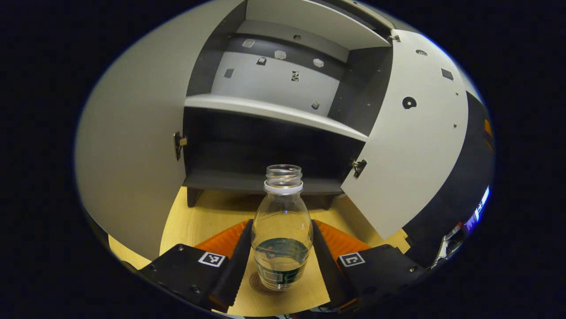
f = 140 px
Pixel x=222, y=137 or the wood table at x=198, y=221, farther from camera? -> pixel x=222, y=137
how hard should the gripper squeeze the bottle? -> gently, so it doesn't get crushed
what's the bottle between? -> the two orange gripper fingers
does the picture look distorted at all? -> yes, strong fisheye curve with black corners
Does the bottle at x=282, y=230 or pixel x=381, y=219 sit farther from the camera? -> pixel x=381, y=219
